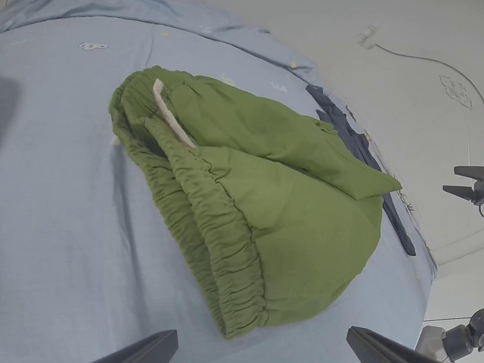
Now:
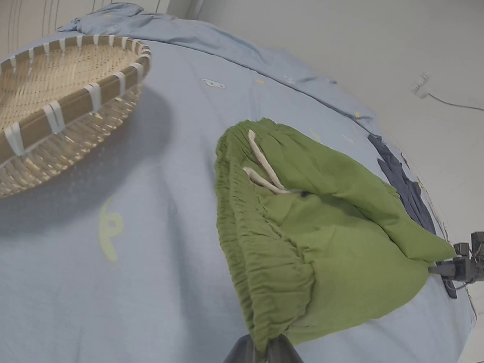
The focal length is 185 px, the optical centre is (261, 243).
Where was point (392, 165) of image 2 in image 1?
[335, 116]
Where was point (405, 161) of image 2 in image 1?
[351, 114]
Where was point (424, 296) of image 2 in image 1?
[379, 263]
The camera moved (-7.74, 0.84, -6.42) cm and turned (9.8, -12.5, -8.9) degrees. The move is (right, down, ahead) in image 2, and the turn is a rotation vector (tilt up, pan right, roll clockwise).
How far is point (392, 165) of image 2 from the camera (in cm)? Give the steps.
Match in image 1: (335, 116)
Lens distortion: too large to triangulate
Depth by eye ≈ 58.1 cm
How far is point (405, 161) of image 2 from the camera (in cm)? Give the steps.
Match in image 1: (351, 114)
Lens distortion: too large to triangulate
Depth by eye ≈ 89.7 cm
